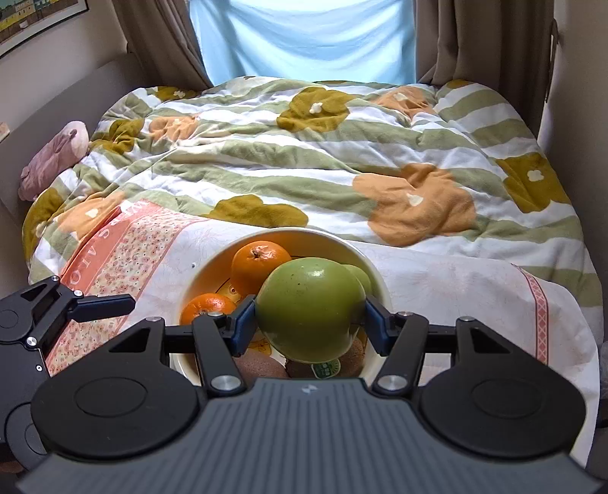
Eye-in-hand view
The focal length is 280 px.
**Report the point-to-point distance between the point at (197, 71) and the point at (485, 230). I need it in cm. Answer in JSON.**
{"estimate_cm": 153.6}

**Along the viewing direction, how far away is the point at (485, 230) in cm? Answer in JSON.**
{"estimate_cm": 51.2}

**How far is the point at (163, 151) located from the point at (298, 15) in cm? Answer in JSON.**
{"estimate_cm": 91.6}

